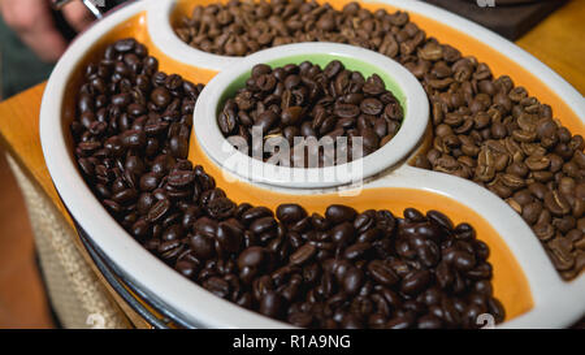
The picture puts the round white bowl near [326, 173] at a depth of thirty-three centimetres.
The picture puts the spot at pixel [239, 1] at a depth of forty-five centimetres.
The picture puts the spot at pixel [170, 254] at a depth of thirty-two centimetres.
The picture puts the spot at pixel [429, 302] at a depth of twenty-nine centimetres.
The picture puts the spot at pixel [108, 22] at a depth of forty-three centimetres.
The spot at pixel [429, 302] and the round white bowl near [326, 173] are seven centimetres apart.
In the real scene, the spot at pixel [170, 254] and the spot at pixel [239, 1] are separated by twenty centimetres, point to point.
